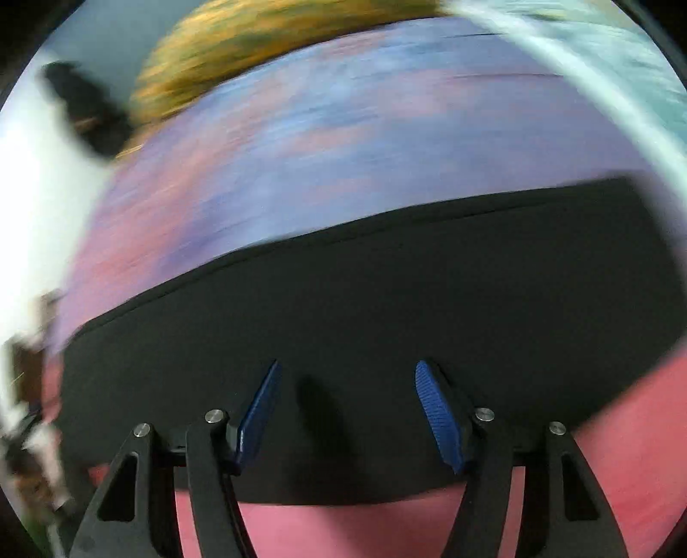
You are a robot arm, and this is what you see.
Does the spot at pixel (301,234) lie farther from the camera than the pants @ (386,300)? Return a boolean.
true
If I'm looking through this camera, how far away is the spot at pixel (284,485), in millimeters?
around 102 millimeters
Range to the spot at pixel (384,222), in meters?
around 0.130 meters
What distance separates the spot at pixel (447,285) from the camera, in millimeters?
around 113 millimeters
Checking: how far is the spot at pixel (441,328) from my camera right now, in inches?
around 4.2 inches
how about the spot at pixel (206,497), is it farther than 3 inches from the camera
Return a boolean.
false
